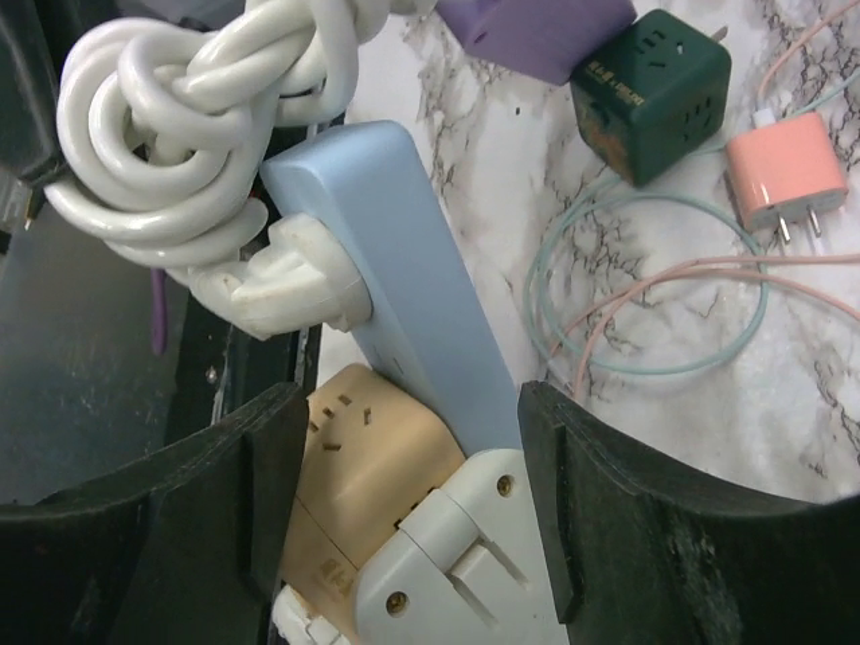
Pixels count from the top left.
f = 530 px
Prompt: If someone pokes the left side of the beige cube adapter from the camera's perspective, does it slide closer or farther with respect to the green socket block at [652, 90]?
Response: closer

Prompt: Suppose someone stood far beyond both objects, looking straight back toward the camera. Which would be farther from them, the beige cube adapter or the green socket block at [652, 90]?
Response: the beige cube adapter

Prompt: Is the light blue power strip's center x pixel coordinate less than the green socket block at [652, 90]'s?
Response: yes

